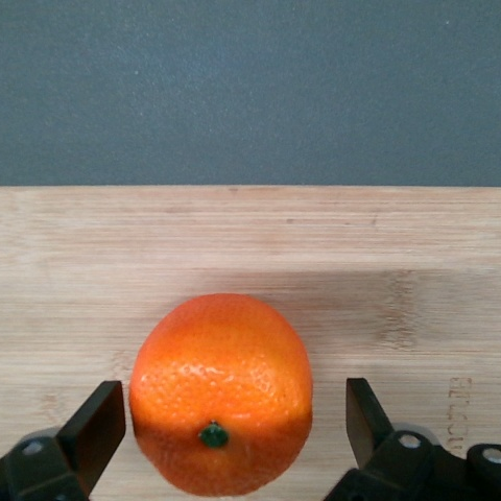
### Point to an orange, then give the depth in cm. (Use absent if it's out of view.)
(221, 391), 12.1 centimeters

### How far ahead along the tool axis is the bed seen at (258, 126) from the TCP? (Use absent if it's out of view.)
absent

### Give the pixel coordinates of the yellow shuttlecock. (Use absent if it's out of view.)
absent

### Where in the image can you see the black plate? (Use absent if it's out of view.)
absent

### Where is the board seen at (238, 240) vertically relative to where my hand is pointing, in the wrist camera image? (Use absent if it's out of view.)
6.7 centimeters up

